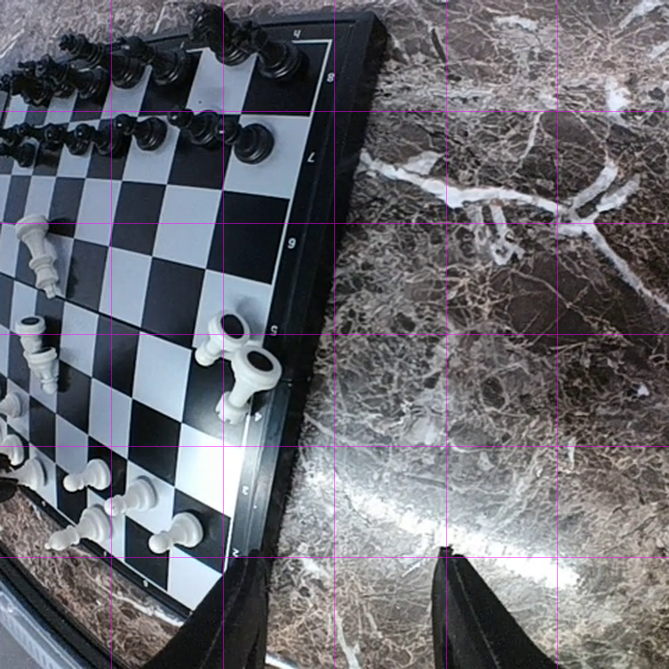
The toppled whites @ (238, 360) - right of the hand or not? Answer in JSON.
{"estimate": false}
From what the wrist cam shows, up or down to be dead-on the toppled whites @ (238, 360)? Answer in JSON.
{"estimate": "up"}
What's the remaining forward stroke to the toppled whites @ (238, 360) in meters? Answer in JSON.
{"estimate_m": 0.076}
